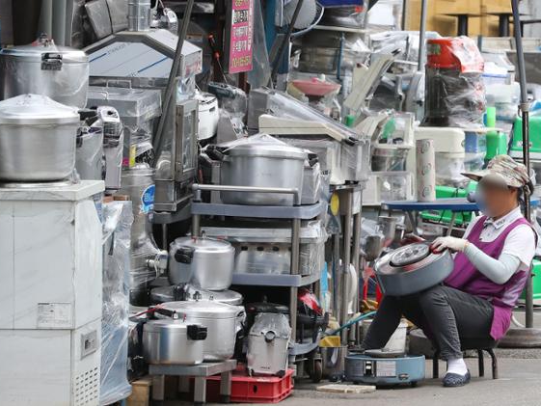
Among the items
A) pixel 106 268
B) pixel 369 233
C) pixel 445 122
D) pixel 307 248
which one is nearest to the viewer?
pixel 106 268

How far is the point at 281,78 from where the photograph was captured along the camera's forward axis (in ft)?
83.9

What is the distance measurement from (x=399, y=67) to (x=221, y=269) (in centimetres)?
1640

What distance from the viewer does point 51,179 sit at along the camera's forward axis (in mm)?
12480

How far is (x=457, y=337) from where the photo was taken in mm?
16450

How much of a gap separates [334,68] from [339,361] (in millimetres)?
10310

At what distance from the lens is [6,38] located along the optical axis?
1732 cm

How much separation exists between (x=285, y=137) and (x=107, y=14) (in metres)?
1.48

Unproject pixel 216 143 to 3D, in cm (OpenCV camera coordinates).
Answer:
(-37, -41, 1864)

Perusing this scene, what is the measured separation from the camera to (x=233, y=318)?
1487 centimetres

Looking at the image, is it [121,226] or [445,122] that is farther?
[445,122]

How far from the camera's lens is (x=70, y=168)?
500 inches

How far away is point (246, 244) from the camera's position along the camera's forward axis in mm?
16235

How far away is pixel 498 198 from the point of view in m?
16.9

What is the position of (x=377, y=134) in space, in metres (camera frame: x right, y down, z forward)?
(0.93, -0.60, 23.89)

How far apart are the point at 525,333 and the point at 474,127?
6.26 m

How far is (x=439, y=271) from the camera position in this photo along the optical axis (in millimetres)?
16263

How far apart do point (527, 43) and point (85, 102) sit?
3395 cm

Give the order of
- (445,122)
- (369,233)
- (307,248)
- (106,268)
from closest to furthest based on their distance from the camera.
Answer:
(106,268) → (307,248) → (369,233) → (445,122)

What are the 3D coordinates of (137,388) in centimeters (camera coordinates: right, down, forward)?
(-70, 98, 1454)

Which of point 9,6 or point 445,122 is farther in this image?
point 445,122

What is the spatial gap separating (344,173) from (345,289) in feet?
3.23
